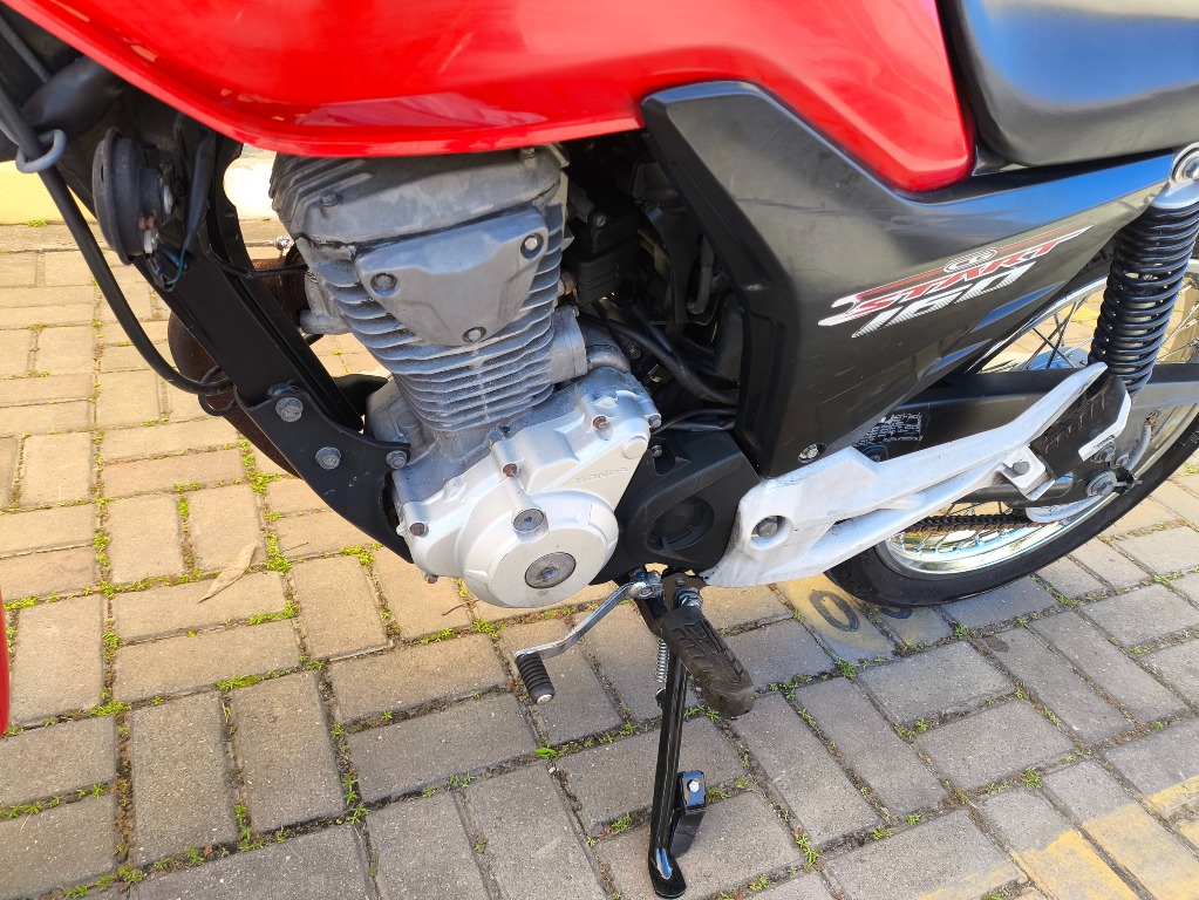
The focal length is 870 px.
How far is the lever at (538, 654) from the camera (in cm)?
78.3
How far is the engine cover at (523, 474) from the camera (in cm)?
72.9
